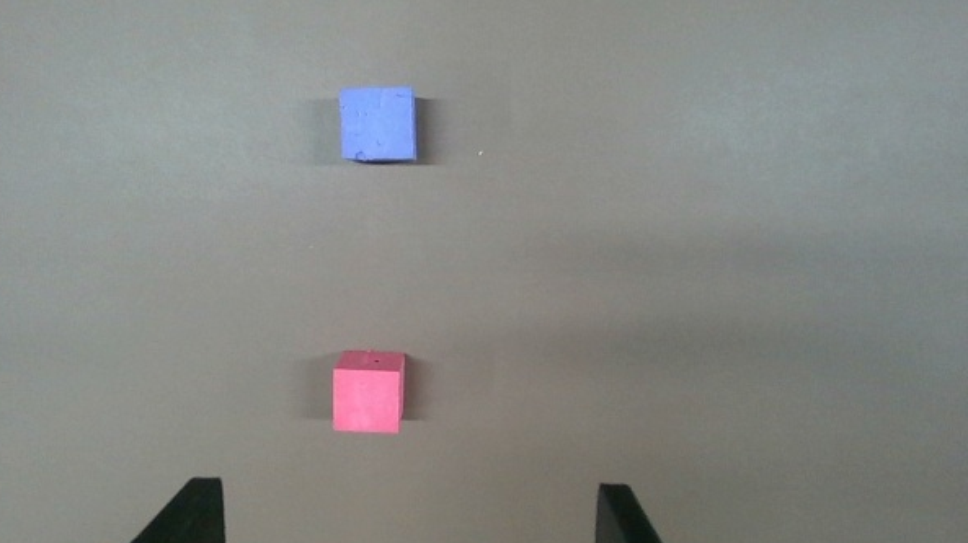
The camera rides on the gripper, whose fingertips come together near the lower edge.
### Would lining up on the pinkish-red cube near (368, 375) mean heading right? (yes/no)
No

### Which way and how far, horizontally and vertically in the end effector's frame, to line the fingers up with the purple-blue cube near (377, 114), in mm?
51 millimeters left; 169 millimeters up

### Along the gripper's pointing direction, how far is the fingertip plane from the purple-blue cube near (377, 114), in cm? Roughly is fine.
38 centimeters

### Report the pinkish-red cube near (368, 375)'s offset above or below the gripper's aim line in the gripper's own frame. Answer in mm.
58 millimeters down

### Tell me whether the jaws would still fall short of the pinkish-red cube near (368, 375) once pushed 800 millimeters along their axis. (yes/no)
No

